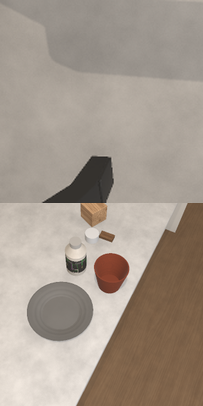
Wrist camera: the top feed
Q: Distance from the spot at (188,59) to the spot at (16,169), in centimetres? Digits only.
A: 20.5
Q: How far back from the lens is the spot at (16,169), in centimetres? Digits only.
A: 31.8
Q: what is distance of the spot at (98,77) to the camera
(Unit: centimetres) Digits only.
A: 25.1
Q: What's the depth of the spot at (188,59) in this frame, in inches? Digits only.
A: 8.4
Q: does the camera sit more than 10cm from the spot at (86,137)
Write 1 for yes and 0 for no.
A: 1
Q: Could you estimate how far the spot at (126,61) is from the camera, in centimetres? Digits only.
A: 23.6
